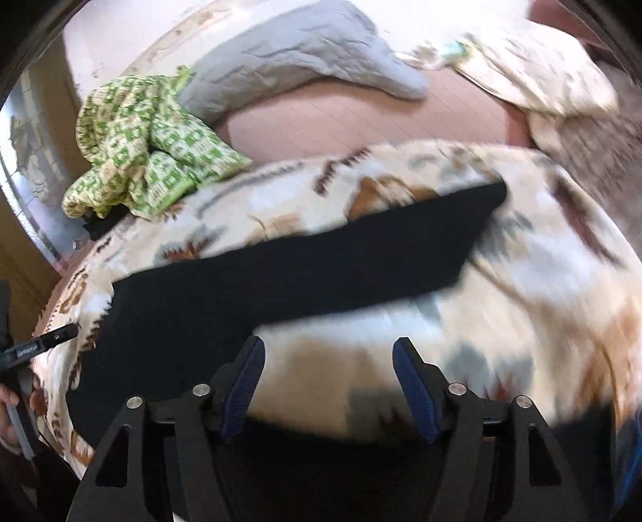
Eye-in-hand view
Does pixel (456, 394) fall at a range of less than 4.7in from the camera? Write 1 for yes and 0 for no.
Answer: 1
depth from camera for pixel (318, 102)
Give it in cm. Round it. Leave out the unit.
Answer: 40
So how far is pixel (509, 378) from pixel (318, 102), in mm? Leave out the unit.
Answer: 518
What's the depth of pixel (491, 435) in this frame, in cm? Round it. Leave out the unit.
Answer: 6
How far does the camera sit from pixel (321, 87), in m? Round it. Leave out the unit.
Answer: 0.38
